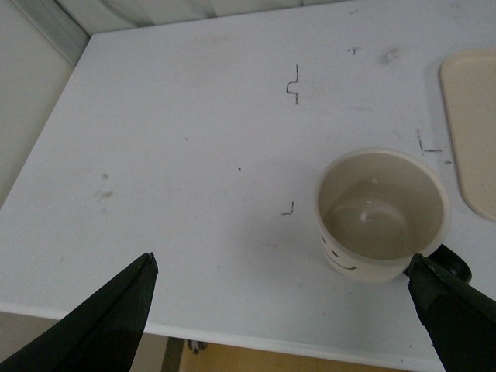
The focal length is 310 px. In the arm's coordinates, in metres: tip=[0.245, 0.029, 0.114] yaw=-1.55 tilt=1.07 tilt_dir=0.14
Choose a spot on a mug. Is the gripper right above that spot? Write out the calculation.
Mug: pixel (383, 209)
Spot straight below the gripper: (303, 329)
Error right in the picture ≈ 0.088 m
Error up in the picture ≈ 0.110 m
Picture right, in the arm's axes = (cos(yaw), sin(yaw)) = (cos(-1.55), sin(-1.55)) = (0.021, -1.000)
Picture up, in the arm's axes = (-sin(yaw), cos(yaw)) = (1.000, 0.021)
Move = error right × picture right + error up × picture up = 0.088 × (0.021, -1.000) + 0.110 × (1.000, 0.021) = (0.112, -0.086) m
Goal = tip + move = (0.245, 0.029) + (0.112, -0.086) = (0.357, -0.057) m
Length of the move = √(0.112² + (-0.086)²) = 0.141 m
Lined up (within 0.02 m)? 0.141 ≥ 0.02, so no
